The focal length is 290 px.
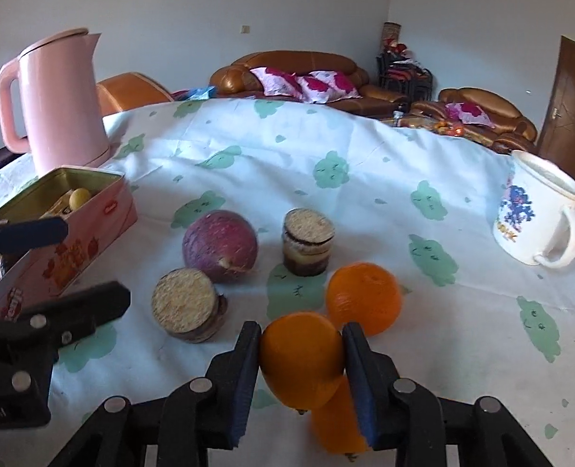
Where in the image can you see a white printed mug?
(537, 222)

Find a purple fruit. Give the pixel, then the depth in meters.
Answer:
(220,253), 0.173 meters

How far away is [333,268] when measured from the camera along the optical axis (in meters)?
0.216

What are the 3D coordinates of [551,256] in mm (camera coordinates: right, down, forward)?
(273, 17, 210)

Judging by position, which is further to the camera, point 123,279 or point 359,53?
point 359,53

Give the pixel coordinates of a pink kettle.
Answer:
(54,98)

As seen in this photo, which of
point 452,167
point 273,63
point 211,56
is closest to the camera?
point 452,167

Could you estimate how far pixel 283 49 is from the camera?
9.046 ft

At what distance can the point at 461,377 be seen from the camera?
0.452ft

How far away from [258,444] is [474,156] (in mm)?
385

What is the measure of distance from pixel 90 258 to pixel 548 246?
0.432m

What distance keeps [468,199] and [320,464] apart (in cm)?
32.7

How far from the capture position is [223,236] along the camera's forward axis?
0.176m

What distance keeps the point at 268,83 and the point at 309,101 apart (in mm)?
391

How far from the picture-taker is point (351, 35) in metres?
3.214

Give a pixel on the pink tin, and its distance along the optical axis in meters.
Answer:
(73, 250), 0.189 meters

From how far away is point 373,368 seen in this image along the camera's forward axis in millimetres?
81

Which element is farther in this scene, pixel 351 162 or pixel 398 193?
pixel 351 162

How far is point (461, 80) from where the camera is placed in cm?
308.4

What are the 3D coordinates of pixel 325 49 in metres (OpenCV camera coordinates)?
(0.446, -2.299, 3.096)

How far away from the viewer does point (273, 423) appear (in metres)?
0.123
